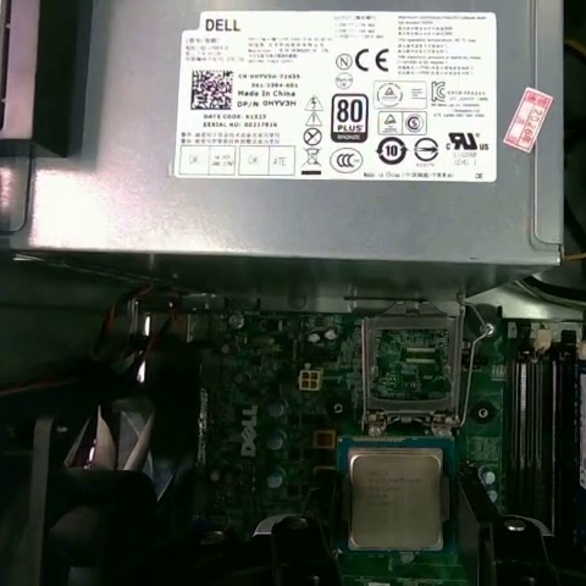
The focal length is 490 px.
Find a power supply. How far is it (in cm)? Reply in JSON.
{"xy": [297, 147], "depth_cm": 11.6}
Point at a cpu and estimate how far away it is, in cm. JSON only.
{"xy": [396, 495], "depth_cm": 15.1}
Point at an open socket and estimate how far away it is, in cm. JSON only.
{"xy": [408, 368], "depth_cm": 25.3}
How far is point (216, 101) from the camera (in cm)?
11.7
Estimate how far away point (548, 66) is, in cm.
11.6
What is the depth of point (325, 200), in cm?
11.6
